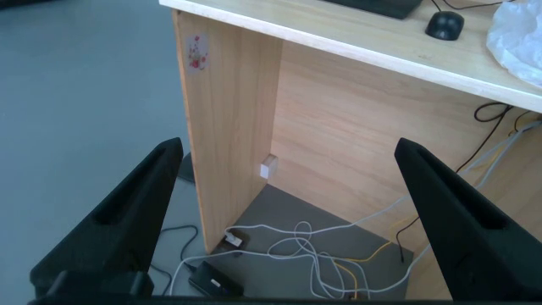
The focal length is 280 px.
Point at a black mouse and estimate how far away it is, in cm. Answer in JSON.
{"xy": [445, 26], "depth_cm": 43.9}
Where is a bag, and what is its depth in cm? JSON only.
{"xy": [514, 35], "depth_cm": 40.1}
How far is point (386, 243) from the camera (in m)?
1.165
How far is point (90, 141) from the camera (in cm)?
160.9
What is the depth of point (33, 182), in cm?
143.3
